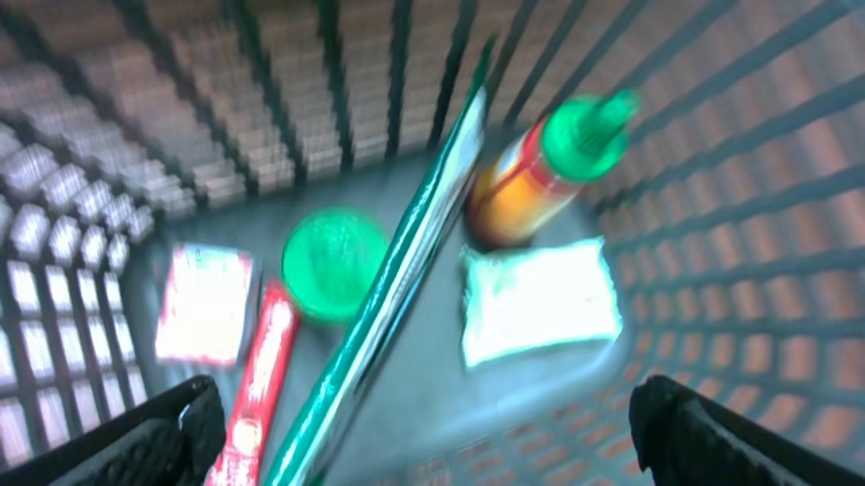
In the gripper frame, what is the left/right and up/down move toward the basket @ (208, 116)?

12.0 cm left, 3.1 cm up.

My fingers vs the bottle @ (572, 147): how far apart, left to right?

6.8 cm right.

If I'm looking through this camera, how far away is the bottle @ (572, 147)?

21.3 cm.

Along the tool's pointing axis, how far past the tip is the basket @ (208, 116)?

16.8 cm.

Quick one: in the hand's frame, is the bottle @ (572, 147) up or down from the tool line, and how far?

2.1 cm up.

